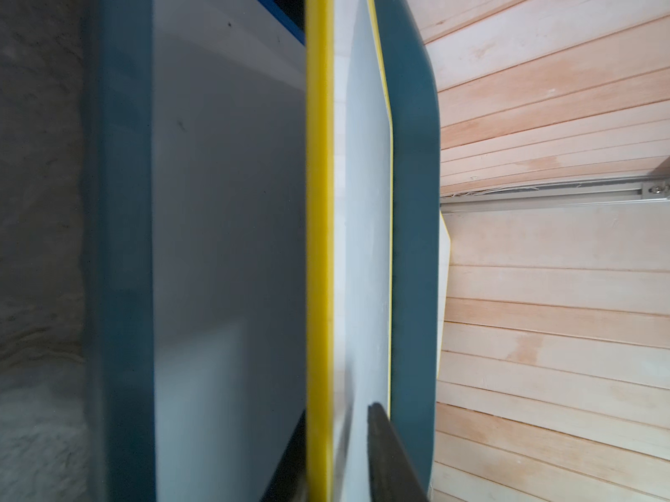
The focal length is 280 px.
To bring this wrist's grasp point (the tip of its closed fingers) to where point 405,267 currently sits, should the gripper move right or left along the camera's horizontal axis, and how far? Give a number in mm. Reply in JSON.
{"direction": "right", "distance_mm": 64}

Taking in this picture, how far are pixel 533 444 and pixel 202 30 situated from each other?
2.630 ft

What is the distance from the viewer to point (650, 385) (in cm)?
48.1

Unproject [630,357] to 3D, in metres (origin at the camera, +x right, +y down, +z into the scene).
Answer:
(0.544, 0.184, 0.496)

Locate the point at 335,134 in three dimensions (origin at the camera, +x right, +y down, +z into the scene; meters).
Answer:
(0.000, -0.024, 0.063)

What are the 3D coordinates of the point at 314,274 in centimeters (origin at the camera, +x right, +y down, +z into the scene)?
(-0.5, 0.5, 6.3)

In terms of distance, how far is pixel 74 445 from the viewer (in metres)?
0.100

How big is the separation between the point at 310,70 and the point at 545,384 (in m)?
0.729

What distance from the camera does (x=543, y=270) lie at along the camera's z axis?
1.855 ft

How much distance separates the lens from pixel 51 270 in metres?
0.095

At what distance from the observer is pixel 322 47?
2.41 inches

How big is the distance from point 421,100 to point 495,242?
18.98 inches

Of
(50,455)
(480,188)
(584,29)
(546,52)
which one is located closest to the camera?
(50,455)

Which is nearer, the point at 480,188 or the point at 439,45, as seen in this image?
the point at 439,45

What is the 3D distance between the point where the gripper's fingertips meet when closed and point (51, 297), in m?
0.104

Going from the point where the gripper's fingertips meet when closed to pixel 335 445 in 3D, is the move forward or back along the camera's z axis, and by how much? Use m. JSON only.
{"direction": "back", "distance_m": 0.029}

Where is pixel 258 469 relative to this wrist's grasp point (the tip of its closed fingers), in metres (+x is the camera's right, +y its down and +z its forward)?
(-0.044, 0.057, 0.056)

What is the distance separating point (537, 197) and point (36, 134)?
2.253ft

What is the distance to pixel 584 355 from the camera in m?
0.530

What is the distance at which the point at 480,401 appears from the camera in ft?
2.045

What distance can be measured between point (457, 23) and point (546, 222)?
520mm

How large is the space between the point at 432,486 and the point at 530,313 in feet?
1.521

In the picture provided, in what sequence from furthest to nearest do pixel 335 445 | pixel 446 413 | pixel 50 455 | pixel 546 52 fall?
pixel 446 413 > pixel 546 52 > pixel 50 455 > pixel 335 445

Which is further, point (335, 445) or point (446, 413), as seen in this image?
point (446, 413)

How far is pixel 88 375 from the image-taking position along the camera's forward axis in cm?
10.3

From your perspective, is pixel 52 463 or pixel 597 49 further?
pixel 597 49

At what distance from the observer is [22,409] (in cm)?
9.0
